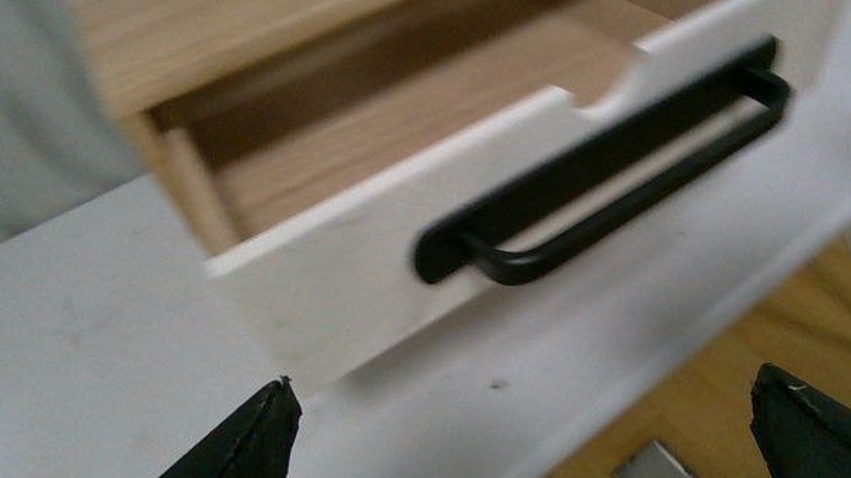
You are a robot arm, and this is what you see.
**Question:** Relative to the TCP, is the drawer at (427,236) off to the right? Return JSON.
**Answer:** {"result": false}

**Question:** In the approach direction, what's the distance between the fingertips and the drawer at (427,236) (centimeters)? Round it. Return JSON.
**Answer:** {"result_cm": 11}

